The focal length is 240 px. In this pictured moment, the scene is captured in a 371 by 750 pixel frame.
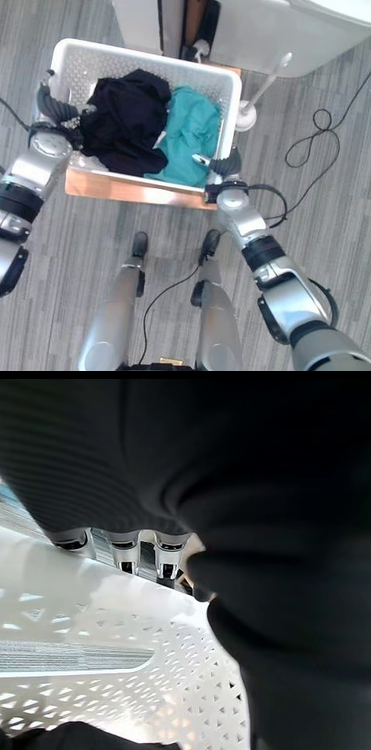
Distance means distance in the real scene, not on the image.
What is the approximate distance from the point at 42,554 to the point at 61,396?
60mm

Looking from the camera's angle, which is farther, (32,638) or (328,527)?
(32,638)

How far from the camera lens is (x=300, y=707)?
0.070 m

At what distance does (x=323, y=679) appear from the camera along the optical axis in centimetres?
6.4

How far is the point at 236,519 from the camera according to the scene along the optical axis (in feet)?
0.206

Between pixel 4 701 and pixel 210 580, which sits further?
pixel 4 701

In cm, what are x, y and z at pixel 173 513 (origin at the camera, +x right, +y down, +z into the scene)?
(-0.4, -1.6, 7.9)

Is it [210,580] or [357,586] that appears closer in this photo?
[357,586]

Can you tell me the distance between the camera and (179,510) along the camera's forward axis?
0.075 meters

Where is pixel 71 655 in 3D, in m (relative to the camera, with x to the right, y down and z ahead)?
(-0.064, 0.051, 0.131)

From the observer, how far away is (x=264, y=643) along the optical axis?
70 millimetres

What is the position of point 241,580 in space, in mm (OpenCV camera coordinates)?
(15, 4, 68)

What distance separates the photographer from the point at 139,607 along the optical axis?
133 millimetres

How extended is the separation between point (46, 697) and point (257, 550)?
0.515 feet

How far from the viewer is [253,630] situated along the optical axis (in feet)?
0.234

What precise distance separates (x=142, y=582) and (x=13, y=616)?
0.199 feet

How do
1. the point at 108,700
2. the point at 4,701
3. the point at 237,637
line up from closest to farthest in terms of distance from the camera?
the point at 237,637
the point at 4,701
the point at 108,700

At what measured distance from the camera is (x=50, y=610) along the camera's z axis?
0.101m

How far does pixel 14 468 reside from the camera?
0.065m

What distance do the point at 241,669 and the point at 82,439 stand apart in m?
0.081

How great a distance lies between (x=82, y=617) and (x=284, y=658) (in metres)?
0.092

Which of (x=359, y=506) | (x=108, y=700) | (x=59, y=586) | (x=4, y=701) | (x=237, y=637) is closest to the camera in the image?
(x=359, y=506)

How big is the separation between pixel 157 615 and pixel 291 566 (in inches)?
4.11
